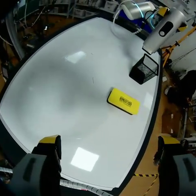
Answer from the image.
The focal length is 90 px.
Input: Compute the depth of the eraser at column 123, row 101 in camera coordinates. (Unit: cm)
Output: about 26.7 cm
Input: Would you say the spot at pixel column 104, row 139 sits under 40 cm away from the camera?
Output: yes
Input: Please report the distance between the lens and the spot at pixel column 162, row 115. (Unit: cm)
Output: about 126.8 cm
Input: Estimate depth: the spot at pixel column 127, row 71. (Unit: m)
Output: about 0.336 m
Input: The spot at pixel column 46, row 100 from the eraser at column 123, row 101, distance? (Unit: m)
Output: about 0.249 m
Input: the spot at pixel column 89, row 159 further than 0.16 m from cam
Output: yes
